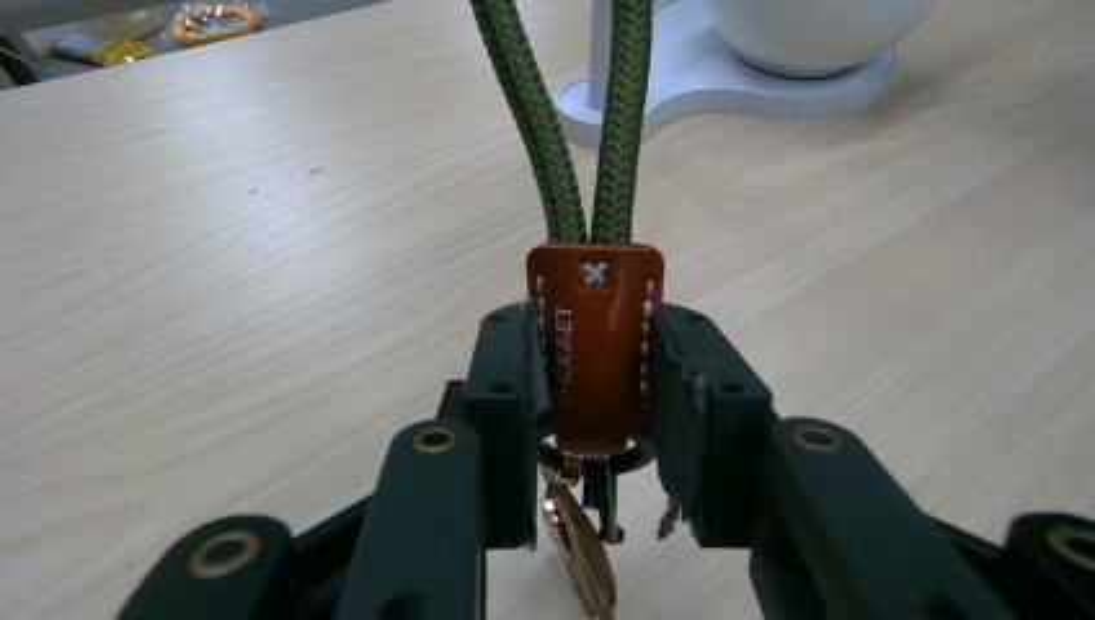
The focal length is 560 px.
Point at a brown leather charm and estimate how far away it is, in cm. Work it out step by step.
Location: (595, 282)
Edge pixels: (595, 246), (595, 450)
Size in pixels = 450 - 246 = 204 px
True size ~ 3.6 cm
Depth = focal length * true size / size in pixels = 560 * 3.6 / 204 = 9.9 cm
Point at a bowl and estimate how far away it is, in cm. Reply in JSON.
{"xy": [796, 37], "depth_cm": 30.5}
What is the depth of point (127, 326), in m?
0.228
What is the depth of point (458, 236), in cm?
26.5
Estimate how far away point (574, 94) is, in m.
0.327
